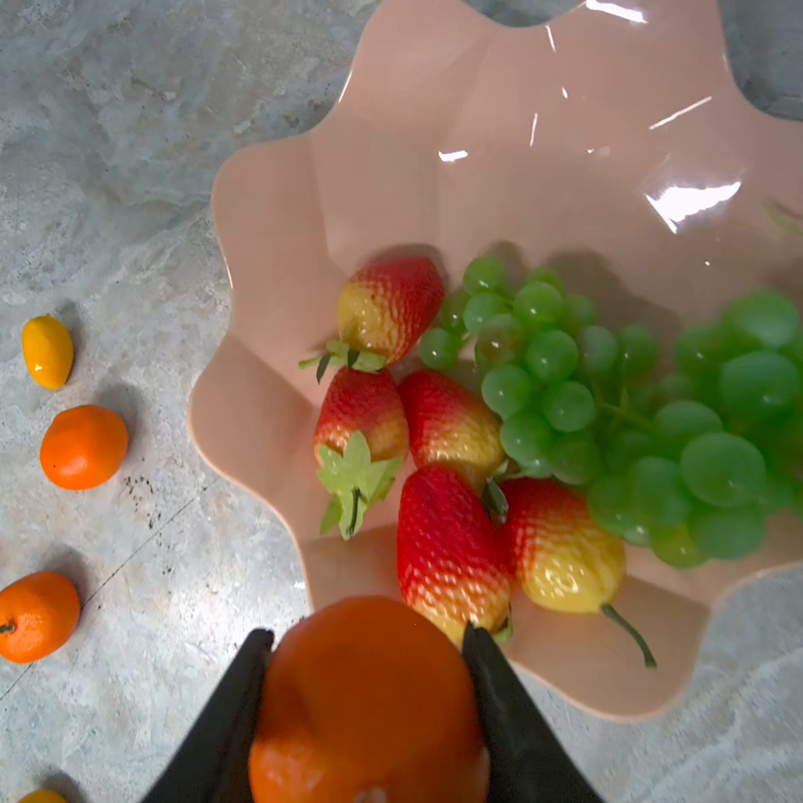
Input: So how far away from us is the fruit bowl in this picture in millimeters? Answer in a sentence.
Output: The camera is 203 mm from the fruit bowl.
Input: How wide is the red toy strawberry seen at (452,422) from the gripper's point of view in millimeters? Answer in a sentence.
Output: My estimate is 48 mm.
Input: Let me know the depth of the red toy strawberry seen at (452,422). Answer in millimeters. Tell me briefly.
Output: Close to 190 mm.
